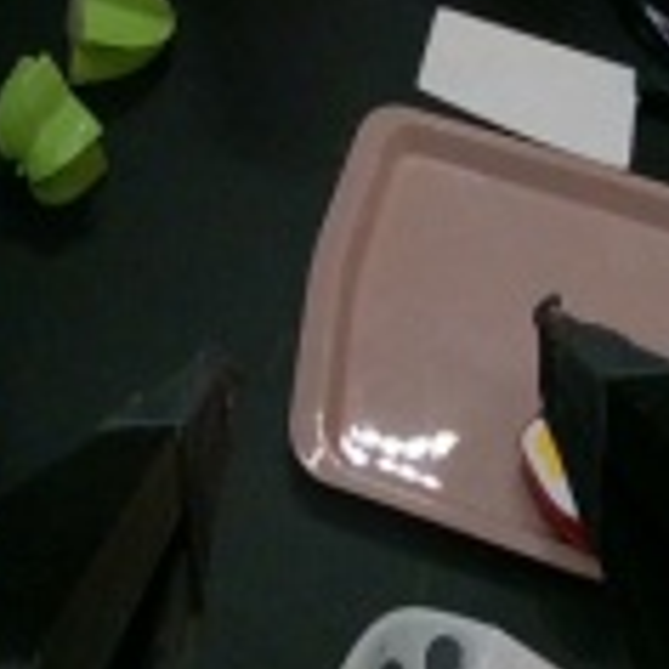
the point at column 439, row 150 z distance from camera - 42.9 centimeters.
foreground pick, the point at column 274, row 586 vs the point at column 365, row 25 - The point at column 274, row 586.
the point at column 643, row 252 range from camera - 40.5 centimeters.
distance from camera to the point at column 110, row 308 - 40.2 centimeters.
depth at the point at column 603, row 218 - 41.4 centimeters.
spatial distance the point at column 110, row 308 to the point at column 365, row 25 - 19.2 centimeters.
